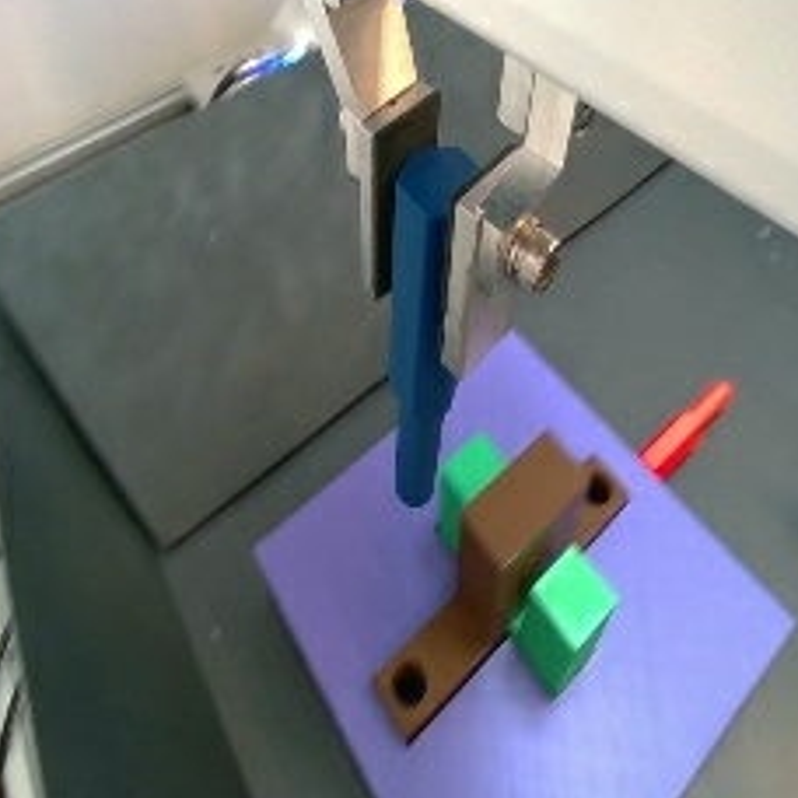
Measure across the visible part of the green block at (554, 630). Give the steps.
Physical size ~ 6.0 cm
Edge pixels: (525, 660), (604, 581)
Size in pixels = sqrt((604 - 525)**2 + (660 - 581)**2) = 112 px
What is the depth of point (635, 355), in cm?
48.1
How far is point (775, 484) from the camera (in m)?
0.412
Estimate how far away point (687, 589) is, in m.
0.321
